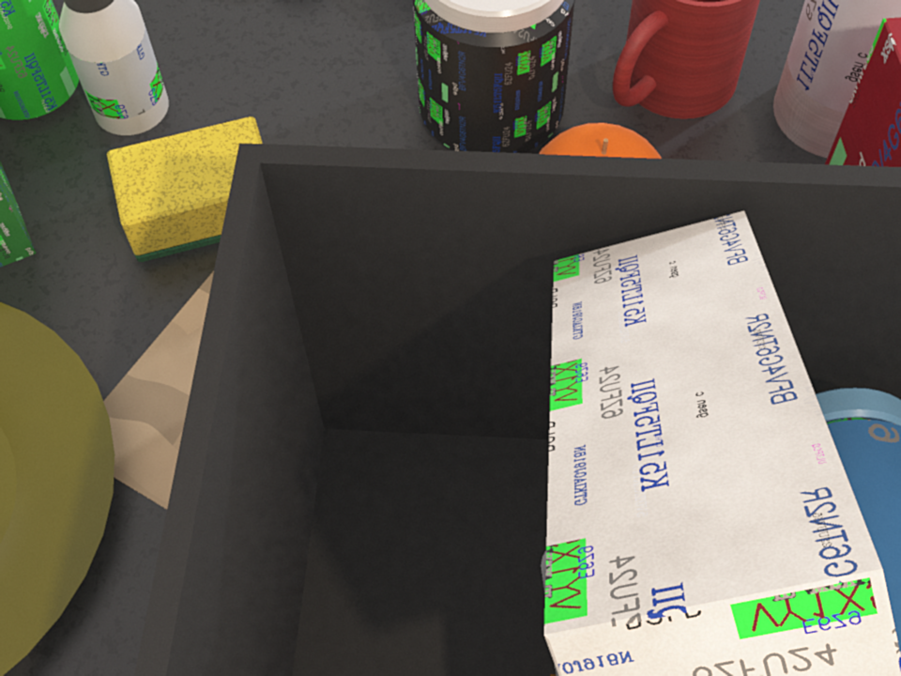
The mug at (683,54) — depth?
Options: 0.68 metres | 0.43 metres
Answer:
0.68 metres
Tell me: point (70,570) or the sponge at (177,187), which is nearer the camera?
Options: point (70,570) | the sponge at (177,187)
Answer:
point (70,570)
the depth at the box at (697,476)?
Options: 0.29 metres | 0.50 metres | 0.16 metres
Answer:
0.29 metres
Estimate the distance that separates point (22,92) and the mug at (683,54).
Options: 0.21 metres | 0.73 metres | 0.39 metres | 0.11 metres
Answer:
0.39 metres
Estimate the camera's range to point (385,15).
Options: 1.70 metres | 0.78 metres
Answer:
0.78 metres
